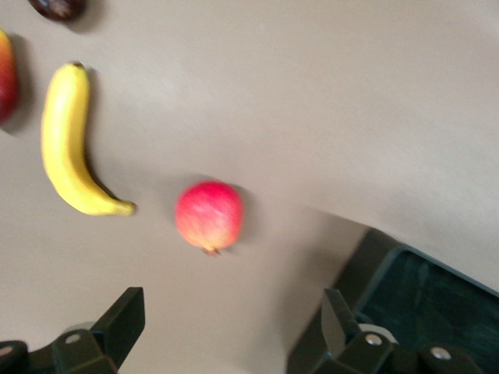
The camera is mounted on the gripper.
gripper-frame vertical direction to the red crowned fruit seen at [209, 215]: up
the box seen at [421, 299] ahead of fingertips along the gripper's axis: 20.9 centimetres
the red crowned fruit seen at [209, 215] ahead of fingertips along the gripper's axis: 15.4 centimetres
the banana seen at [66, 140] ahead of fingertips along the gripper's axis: 20.5 centimetres
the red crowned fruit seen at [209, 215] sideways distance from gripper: 3.4 centimetres left
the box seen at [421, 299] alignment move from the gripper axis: 22.5 centimetres right, then 9.5 centimetres down
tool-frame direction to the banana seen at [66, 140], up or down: up
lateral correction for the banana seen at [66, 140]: left
